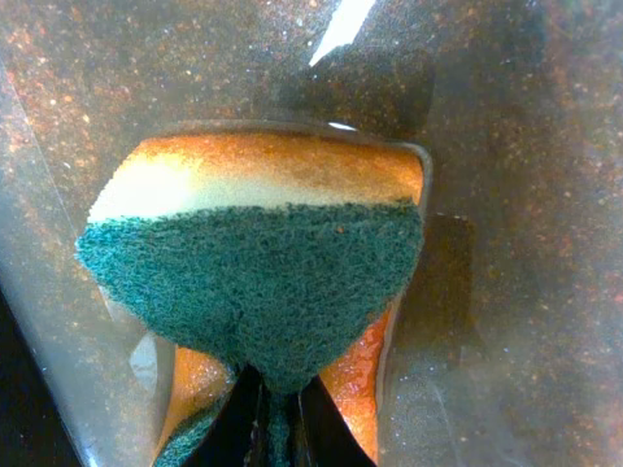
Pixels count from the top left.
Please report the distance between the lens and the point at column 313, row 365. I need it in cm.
The z-distance from the camera to the point at column 313, row 365 is 8.3 centimetres.

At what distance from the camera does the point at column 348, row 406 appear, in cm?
In this image, the depth of the point at column 348, row 406 is roughly 10.7 centimetres.

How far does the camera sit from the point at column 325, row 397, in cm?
The camera sees the point at column 325, row 397 at a depth of 7.5 centimetres.

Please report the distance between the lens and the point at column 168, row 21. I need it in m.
The camera is separated from the point at column 168, row 21 by 0.088 metres.

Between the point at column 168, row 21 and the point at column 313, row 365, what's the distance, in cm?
The distance separating the point at column 168, row 21 and the point at column 313, row 365 is roughly 7.9 centimetres.

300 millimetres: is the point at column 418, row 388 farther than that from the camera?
no

